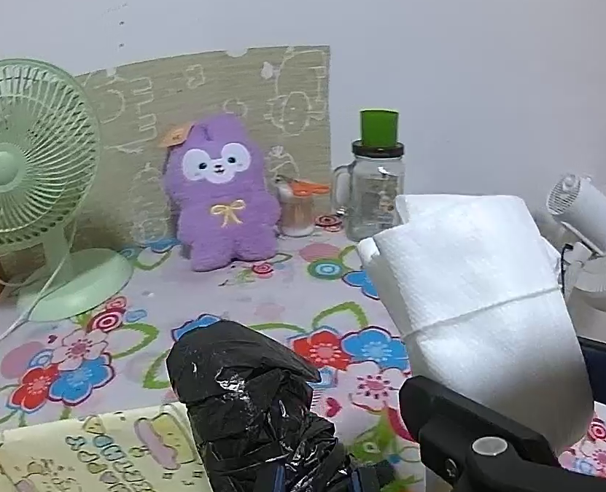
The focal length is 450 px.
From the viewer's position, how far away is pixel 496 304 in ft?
0.374

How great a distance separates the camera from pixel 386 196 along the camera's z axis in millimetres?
612

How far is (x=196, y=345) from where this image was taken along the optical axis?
0.436ft

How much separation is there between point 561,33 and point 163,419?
93.5cm

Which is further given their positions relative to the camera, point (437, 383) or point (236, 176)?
point (236, 176)

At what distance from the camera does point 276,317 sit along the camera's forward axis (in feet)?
1.551

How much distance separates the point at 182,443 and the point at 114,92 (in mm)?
539

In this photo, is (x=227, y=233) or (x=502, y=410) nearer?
(x=502, y=410)

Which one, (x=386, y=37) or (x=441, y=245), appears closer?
(x=441, y=245)

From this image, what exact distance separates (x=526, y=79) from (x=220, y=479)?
869 mm

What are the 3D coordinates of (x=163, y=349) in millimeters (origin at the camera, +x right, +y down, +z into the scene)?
(-141, 100, 429)

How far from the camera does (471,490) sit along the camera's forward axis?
0.217ft

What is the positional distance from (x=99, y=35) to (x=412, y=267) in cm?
62.2

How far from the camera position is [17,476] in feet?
0.686

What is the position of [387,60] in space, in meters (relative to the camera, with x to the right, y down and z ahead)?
(0.131, -0.309, 0.679)

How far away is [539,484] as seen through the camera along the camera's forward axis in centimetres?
5.7

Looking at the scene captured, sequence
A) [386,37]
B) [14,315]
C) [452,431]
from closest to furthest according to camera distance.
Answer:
[452,431]
[14,315]
[386,37]

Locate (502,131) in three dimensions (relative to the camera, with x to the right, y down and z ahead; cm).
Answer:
(36.7, -23.5, 77.8)

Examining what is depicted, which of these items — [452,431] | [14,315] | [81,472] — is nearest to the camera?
[452,431]

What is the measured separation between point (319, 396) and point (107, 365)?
8.64 inches

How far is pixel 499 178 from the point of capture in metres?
0.820

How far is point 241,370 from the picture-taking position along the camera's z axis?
0.129m

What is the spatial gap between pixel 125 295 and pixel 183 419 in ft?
1.164
